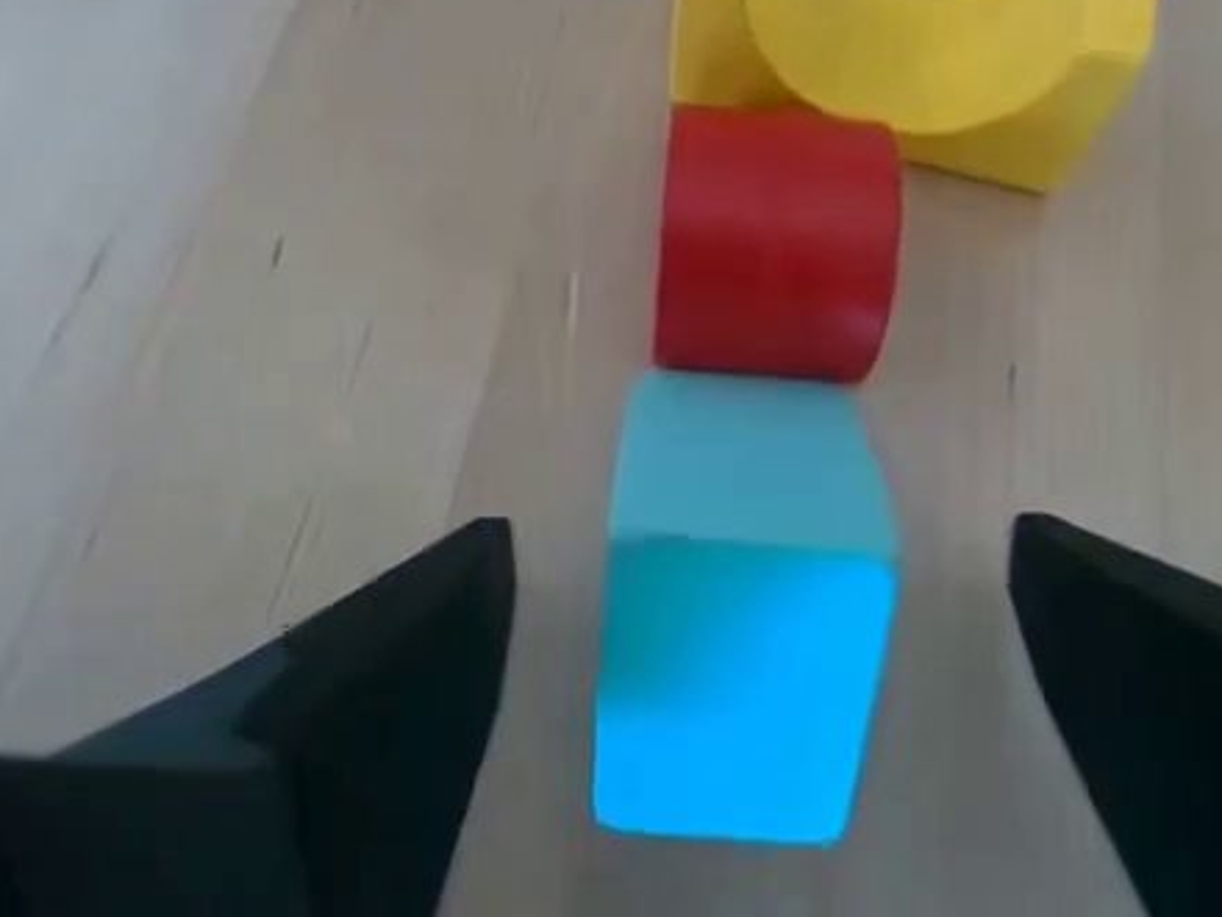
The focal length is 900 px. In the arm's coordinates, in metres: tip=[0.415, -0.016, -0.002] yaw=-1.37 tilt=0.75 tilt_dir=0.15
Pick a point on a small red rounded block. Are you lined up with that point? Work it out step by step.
Small red rounded block: at (773, 243)
Spot straight below the gripper: (771, 561)
Gap right in the image ~ -0.001 m
Gap up in the image ~ 0.035 m
Image right, in the arm's axes = (cos(yaw), sin(yaw)) = (cos(-1.37), sin(-1.37)) = (0.199, -0.980)
Image up, in the arm's axes = (-sin(yaw), cos(yaw)) = (0.980, 0.199)
Move = gap right * image right + gap up * image up = -0.001 * (0.199, -0.980) + 0.035 * (0.980, 0.199) = (0.034, 0.008) m
New position = tip + move = (0.415, -0.016) + (0.034, 0.008) = (0.449, -0.008) m
Length of the move = sqrt(0.034**2 + 0.008**2) = 0.035 m
Lined up (within 0.02 m)? 0.035 >= 0.02, so no
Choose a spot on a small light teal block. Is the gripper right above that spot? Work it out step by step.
Small light teal block: at (740, 646)
Spot straight below the gripper: (771, 561)
Gap right in the image ~ -0.007 m
Gap up in the image ~ -0.013 m
Image right, in the arm's axes = (cos(yaw), sin(yaw)) = (cos(-1.37), sin(-1.37)) = (0.199, -0.980)
Image up, in the arm's axes = (-sin(yaw), cos(yaw)) = (0.980, 0.199)
Move = gap right * image right + gap up * image up = -0.007 * (0.199, -0.980) + (-0.013) * (0.980, 0.199) = (-0.014, 0.004) m
New position = tip + move = (0.415, -0.016) + (-0.014, 0.004) = (0.401, -0.012) m
Length of the move = sqrt((-0.014)**2 + 0.004**2) = 0.015 m
Lined up (within 0.02 m)? 0.015 < 0.02, so yes
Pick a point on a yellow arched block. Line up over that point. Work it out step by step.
Yellow arched block: at (926, 29)
Spot straight below the gripper: (771, 561)
Gap right in the image ~ 0.025 m
Gap up in the image ~ 0.079 m
Image right, in the arm's axes = (cos(yaw), sin(yaw)) = (cos(-1.37), sin(-1.37)) = (0.199, -0.980)
Image up, in the arm's axes = (-sin(yaw), cos(yaw)) = (0.980, 0.199)
Move = gap right * image right + gap up * image up = 0.025 * (0.199, -0.980) + 0.079 * (0.980, 0.199) = (0.082, -0.009) m
New position = tip + move = (0.415, -0.016) + (0.082, -0.009) = (0.497, -0.025) m
Length of the move = sqrt(0.082**2 + (-0.009)**2) = 0.082 m
Lined up already (within 0.02 m)? 0.082 >= 0.02, so no
